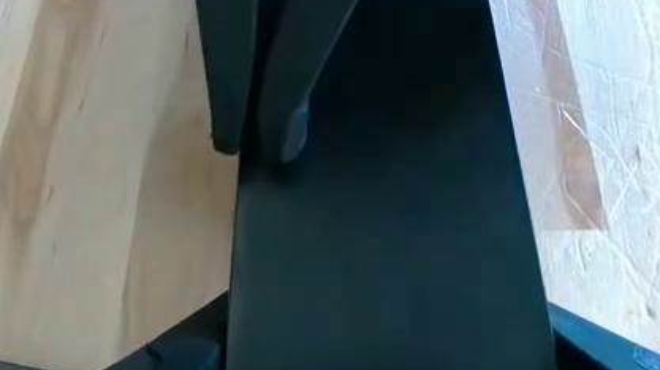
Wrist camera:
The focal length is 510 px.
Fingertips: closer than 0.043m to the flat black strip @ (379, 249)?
Yes
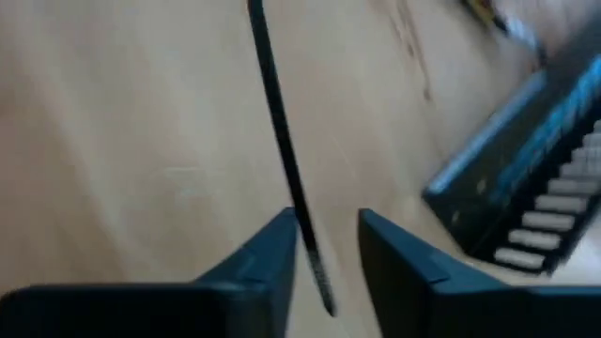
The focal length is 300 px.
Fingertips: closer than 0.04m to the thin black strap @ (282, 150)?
No
